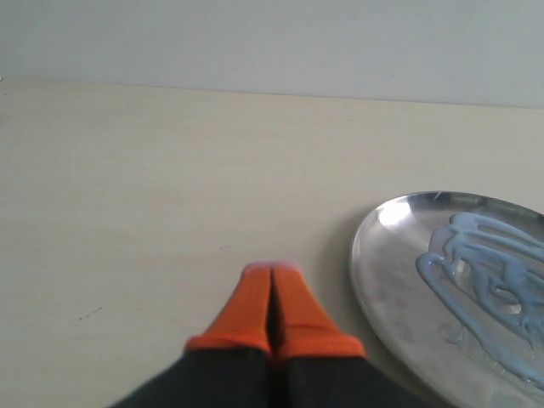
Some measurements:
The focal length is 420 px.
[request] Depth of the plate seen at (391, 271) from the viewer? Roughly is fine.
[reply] The camera is 14 inches from the plate seen at (391, 271).
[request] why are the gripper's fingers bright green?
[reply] they're not green, they're orange.
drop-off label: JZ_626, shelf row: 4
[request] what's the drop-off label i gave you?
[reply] the drop-off label is JZ_626.
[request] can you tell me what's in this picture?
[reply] a gripper with orange fingers is over a pale wood-look tabletop, with a round silver plate with a blue-grey squiggle on it at the right and a plain light wall behind.
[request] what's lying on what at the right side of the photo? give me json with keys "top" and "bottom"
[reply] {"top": "blue-grey gel-like squiggle", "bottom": "round silver plate"}
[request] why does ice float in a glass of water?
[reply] ice floats because it's less dense than liquid water.
